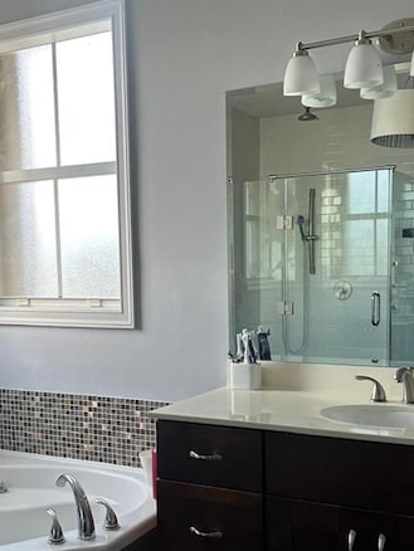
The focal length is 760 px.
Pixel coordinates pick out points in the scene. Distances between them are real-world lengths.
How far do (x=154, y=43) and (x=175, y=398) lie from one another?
1.39 metres

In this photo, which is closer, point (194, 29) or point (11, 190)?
point (194, 29)

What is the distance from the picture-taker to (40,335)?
3.29 meters

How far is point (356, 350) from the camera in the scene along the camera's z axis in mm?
2633

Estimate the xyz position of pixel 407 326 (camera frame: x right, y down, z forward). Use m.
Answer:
(0.66, 0.17, 2.56)

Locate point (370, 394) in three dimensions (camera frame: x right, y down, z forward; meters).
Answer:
(0.55, 0.40, 2.57)

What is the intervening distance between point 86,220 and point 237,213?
0.79m

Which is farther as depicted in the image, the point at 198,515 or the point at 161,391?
the point at 161,391

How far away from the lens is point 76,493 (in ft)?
7.47

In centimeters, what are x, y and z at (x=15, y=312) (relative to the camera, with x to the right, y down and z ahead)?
(-86, 17, 334)

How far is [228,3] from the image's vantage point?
2.85 m

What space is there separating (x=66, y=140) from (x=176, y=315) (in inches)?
38.4

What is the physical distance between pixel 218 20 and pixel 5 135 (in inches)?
47.6

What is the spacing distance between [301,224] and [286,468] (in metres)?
0.96

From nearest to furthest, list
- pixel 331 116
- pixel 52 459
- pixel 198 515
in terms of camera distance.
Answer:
pixel 198 515 → pixel 331 116 → pixel 52 459

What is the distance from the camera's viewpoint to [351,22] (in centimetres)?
266

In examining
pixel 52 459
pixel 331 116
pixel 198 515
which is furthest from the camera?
pixel 52 459

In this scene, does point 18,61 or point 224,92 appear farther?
point 18,61

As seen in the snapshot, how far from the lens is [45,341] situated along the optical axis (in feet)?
10.8

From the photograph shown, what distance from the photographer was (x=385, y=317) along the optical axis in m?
2.60

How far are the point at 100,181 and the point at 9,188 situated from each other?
53 centimetres

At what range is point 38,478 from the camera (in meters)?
3.07

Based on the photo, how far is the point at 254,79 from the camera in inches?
111
